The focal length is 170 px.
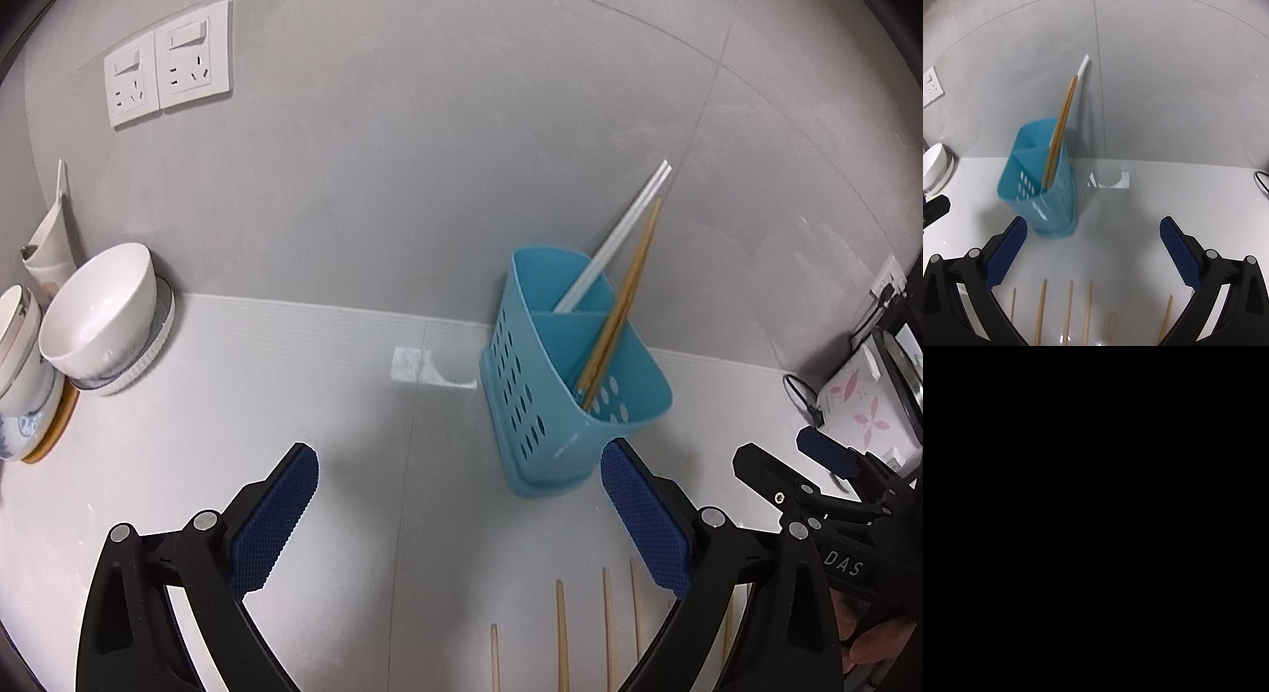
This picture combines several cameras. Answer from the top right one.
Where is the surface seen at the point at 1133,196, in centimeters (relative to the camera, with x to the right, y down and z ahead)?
(7.3, 4.4, 31.1)

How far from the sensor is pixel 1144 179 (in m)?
0.33

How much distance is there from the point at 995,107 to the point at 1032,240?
0.28m

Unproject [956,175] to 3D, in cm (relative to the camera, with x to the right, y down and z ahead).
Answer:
(-45.1, 0.7, 39.3)

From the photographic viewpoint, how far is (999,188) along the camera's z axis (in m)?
0.18

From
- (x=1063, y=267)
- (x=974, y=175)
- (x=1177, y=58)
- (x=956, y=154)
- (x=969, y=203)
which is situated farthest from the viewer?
(x=956, y=154)

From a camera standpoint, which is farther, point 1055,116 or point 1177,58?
point 1055,116

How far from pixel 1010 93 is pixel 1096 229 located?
0.30m

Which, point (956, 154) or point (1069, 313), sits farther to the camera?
point (956, 154)

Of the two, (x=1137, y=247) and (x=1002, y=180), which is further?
(x=1137, y=247)

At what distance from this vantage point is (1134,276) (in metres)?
0.22

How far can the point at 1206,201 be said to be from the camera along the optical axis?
28.2 centimetres

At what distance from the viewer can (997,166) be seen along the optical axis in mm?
396

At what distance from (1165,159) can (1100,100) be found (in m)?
0.19

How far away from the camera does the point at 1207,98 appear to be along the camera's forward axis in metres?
0.22

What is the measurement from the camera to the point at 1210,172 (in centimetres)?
32.7

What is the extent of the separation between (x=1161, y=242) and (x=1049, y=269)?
0.19 metres

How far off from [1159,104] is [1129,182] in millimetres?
164

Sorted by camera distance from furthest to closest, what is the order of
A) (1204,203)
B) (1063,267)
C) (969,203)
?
1. (969,203)
2. (1204,203)
3. (1063,267)

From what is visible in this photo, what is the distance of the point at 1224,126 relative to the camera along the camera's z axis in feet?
0.82

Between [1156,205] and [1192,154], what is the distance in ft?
0.49

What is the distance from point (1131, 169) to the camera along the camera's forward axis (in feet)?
1.15

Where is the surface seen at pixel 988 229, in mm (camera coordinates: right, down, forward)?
(-228, 120, 280)
